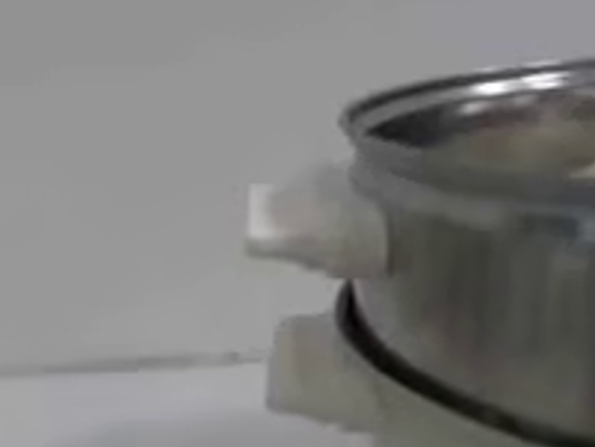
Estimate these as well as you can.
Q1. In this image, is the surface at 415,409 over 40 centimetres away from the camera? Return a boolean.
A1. false

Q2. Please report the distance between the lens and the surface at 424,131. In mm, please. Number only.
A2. 429

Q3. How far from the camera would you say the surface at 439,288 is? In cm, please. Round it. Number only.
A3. 29

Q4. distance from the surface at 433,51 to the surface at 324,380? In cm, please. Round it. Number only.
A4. 38

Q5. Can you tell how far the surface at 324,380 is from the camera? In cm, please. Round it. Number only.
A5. 35

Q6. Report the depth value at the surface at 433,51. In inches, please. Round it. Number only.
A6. 27

